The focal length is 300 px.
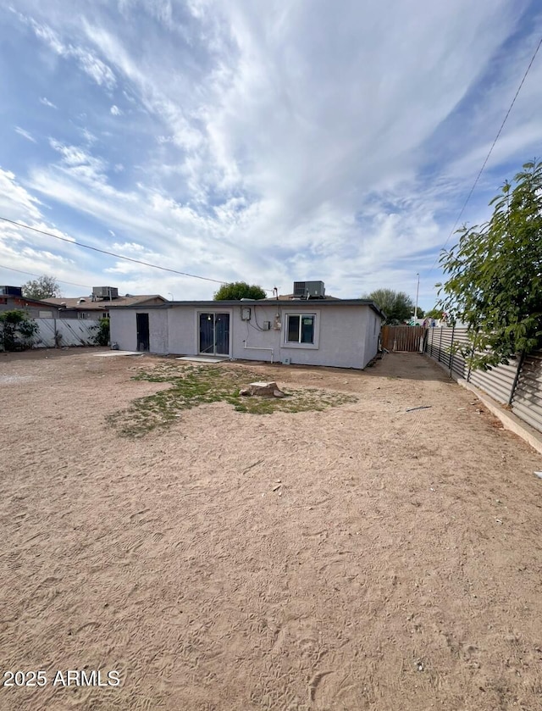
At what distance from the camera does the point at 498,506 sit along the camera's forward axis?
2.62m

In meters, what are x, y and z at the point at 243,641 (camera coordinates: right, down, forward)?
(-0.13, 1.40, 1.45)

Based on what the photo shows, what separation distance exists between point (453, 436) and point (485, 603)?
9.76 ft

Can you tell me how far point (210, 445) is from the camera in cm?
374

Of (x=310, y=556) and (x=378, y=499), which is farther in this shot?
(x=378, y=499)

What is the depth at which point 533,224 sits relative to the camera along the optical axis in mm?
3834

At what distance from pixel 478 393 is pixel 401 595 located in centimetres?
632

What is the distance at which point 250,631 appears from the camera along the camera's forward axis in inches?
59.1

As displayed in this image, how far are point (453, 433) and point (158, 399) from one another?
5.13m

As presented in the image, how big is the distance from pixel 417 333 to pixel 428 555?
19291 millimetres

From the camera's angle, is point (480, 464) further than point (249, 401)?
No

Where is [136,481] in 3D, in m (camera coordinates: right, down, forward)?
(-1.29, 1.21, 2.85)

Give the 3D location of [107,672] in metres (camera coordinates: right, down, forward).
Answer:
(-0.73, 1.41, 1.32)

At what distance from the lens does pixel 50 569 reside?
6.00ft

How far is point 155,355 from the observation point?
44.0 ft

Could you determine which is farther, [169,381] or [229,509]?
[169,381]

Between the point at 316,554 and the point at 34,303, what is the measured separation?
29840 mm

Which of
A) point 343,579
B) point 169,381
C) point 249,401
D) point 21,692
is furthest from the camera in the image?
point 169,381

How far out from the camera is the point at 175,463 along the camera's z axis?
3236 millimetres

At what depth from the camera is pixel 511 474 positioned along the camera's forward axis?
127 inches

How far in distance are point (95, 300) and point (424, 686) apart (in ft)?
118

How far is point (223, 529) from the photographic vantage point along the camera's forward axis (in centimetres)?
224

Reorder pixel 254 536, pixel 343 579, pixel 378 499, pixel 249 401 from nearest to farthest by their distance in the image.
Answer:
pixel 343 579
pixel 254 536
pixel 378 499
pixel 249 401
